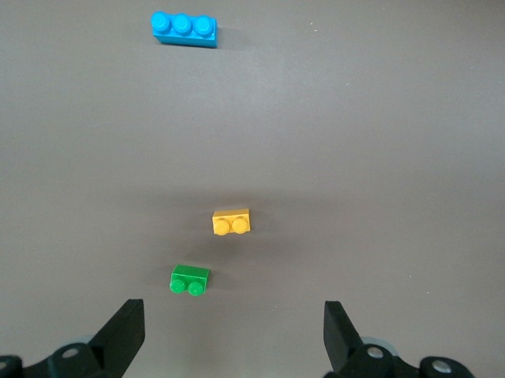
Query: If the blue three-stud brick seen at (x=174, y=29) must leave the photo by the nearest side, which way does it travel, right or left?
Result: left
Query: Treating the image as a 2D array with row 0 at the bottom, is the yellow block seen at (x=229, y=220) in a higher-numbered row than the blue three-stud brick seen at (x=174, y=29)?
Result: no
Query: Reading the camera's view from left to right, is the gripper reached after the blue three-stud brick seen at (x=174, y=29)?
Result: yes
